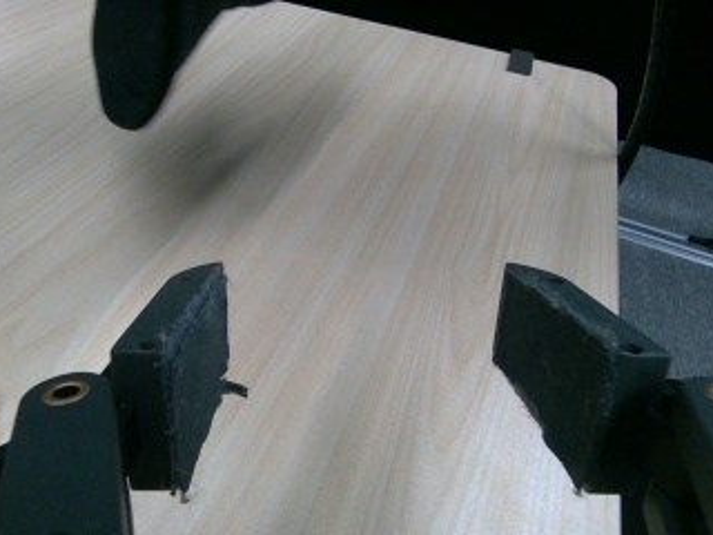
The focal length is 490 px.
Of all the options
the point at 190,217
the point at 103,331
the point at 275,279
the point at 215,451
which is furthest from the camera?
the point at 190,217

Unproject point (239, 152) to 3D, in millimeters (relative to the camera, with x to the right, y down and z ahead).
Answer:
(-77, -75, 313)

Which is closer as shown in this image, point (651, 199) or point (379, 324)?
point (379, 324)

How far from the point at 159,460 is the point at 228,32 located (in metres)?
0.45

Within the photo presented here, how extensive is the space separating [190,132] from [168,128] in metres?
0.02

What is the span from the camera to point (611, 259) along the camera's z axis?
283 mm

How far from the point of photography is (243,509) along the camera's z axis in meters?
0.17

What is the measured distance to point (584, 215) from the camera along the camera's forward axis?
12.16 inches

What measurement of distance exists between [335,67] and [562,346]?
377 mm

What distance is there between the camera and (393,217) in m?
0.29

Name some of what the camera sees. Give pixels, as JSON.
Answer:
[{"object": "hat brim", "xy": [139, 56]}]

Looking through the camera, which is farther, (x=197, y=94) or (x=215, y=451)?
(x=197, y=94)

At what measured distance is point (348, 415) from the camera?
0.20m

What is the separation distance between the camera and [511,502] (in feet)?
0.60

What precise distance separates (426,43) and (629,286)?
3.324 feet

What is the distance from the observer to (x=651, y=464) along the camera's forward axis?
7.3cm

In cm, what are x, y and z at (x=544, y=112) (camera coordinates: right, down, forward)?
(14.8, -12.3, 39.4)

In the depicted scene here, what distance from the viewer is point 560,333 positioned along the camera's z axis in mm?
84
